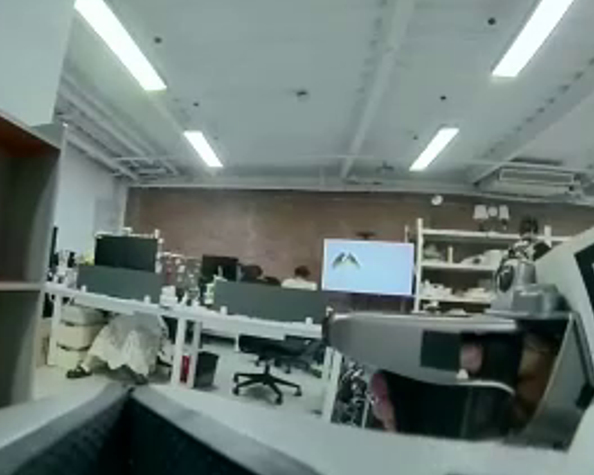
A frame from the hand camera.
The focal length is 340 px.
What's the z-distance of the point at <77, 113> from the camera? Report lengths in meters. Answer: About 3.280 m from the camera.
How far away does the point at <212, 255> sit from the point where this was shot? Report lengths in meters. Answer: That's 5.260 m.
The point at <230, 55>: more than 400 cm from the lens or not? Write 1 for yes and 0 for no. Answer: 0
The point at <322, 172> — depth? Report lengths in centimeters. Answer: It's roughly 525.4 cm from the lens.
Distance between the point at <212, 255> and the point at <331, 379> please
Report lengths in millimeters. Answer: About 3280 mm, straight-line.
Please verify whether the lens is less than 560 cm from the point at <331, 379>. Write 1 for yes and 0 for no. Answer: 1
